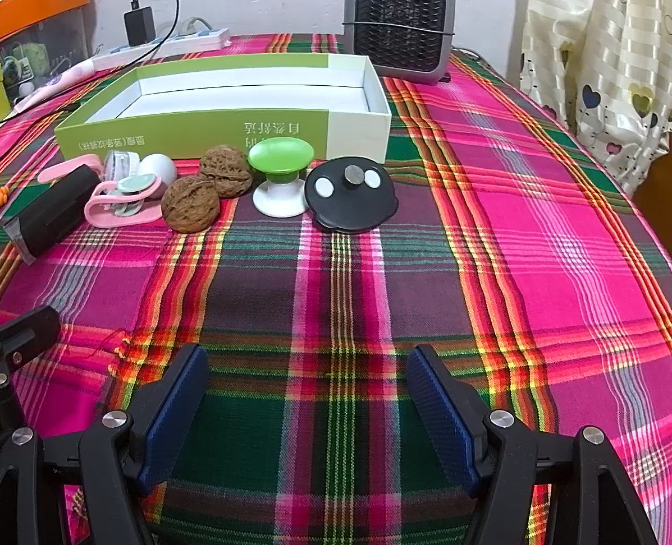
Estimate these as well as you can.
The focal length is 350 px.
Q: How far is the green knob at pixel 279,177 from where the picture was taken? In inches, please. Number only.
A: 6.3
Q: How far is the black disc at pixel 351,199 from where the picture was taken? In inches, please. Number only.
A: 6.5
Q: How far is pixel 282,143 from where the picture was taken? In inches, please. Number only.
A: 6.5
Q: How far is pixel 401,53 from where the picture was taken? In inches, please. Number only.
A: 11.9
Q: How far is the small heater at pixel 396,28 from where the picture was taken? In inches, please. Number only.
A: 11.2
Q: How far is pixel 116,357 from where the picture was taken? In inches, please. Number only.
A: 4.5
